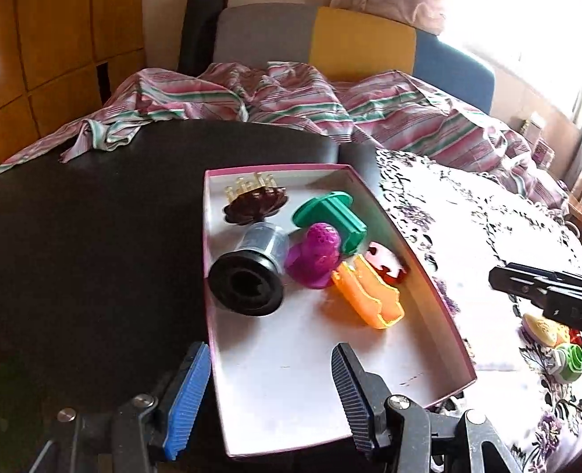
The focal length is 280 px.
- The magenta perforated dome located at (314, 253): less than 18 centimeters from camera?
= nope
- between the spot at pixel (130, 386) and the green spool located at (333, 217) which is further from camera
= green spool located at (333, 217)
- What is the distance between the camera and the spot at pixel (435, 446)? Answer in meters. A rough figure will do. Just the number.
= 0.06
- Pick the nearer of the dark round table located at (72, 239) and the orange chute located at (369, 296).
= orange chute
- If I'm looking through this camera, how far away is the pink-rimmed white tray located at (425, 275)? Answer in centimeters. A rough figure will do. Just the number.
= 23
